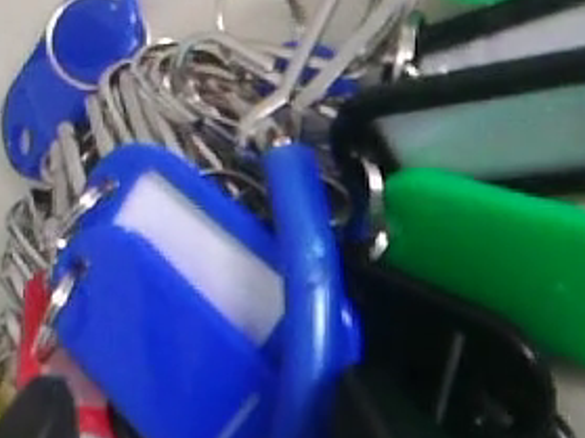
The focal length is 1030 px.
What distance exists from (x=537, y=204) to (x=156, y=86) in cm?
6.6

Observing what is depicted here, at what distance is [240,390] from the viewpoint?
12.9 centimetres

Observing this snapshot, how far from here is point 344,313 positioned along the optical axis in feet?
0.405

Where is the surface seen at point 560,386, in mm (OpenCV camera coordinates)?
(33, 21, 135)

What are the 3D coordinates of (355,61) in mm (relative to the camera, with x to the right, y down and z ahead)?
(9, -22, 143)

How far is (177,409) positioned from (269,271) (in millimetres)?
22

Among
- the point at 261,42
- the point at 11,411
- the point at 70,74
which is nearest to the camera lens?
the point at 11,411

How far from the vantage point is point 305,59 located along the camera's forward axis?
151 mm

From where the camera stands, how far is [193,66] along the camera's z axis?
16.2 centimetres

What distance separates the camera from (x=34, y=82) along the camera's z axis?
196 millimetres

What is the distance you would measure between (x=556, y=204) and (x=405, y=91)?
0.079 ft

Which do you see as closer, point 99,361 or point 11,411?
point 11,411

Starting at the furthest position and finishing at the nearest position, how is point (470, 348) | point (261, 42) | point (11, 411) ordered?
point (261, 42), point (470, 348), point (11, 411)

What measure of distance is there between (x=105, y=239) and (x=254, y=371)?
0.100ft

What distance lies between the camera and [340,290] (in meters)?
0.124

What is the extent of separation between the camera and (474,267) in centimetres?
13.0

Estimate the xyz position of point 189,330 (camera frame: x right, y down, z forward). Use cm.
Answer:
(-1.3, 1.4, 13.4)

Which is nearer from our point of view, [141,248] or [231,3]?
[141,248]

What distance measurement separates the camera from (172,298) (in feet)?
0.446

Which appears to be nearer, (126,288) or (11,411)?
(11,411)

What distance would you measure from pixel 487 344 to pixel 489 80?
3.2 centimetres

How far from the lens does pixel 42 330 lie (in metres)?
0.152
